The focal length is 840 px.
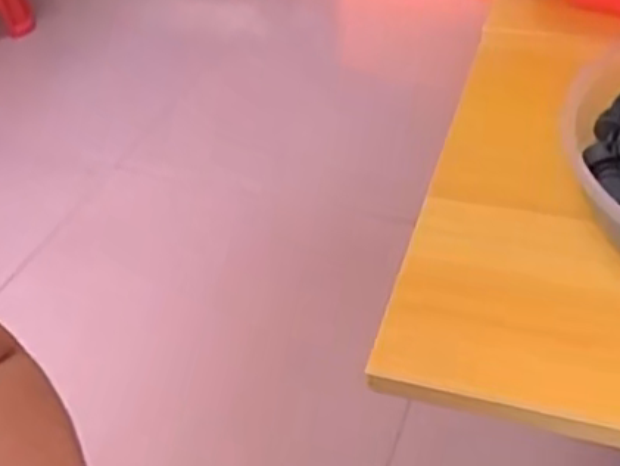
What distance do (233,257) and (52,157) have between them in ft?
1.518

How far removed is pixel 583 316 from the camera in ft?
1.213

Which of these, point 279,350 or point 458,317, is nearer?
point 458,317

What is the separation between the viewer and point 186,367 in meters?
2.018

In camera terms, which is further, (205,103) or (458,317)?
(205,103)

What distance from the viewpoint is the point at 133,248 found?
6.551 feet

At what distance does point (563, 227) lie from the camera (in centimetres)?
41.5

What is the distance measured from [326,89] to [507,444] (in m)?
0.816

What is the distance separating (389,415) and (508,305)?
5.155 ft

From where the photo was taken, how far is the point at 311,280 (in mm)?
1855

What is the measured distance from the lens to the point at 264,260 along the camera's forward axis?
6.268 feet

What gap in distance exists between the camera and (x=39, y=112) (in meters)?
1.857

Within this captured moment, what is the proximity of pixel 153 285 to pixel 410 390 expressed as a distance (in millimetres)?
1703

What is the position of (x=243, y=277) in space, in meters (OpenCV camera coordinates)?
(-0.152, 0.102, 1.940)

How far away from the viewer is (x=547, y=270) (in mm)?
397

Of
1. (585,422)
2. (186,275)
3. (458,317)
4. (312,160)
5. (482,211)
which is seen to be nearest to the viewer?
(585,422)

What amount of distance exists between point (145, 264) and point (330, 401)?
0.530m

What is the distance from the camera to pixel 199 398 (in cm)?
201.8

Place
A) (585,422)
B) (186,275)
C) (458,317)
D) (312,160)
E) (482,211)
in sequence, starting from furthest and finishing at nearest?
(186,275) → (312,160) → (482,211) → (458,317) → (585,422)

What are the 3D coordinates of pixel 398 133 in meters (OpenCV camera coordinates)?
(0.171, -0.192, 1.617)

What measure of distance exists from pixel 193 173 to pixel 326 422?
0.647 metres

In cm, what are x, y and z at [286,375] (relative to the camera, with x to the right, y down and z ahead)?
(-5.4, 32.2, 194.9)

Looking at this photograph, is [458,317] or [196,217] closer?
[458,317]
